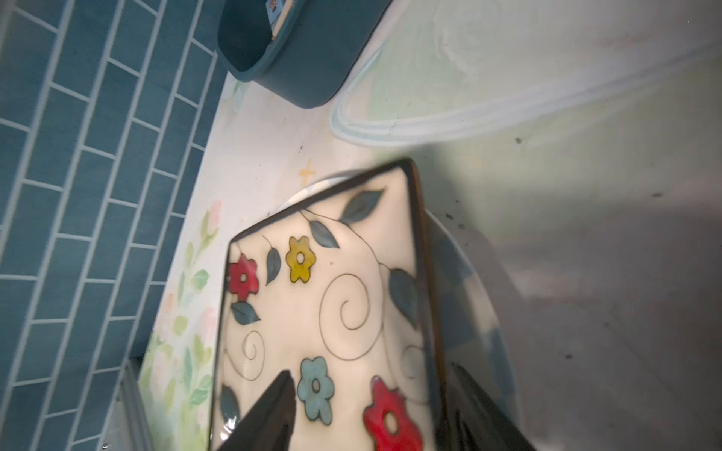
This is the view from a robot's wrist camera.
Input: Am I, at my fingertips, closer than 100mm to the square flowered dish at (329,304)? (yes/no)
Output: yes
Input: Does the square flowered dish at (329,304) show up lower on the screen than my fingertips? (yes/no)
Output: no
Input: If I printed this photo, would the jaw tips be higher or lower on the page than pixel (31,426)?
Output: higher
